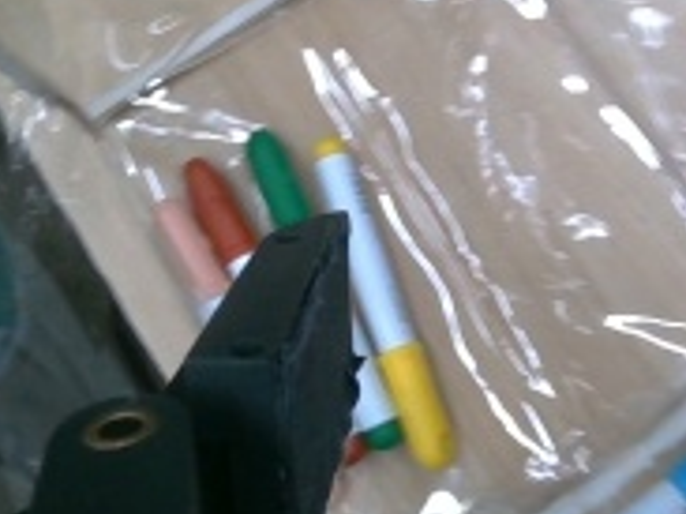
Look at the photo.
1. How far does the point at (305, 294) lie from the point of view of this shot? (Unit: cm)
8.5 cm.
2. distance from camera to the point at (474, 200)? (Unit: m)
0.329 m.
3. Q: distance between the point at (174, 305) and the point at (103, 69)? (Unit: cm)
10.9 cm.
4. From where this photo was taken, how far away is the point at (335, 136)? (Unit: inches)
13.2 in.
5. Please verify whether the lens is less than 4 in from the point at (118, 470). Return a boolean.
True
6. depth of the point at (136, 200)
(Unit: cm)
34.9 cm.
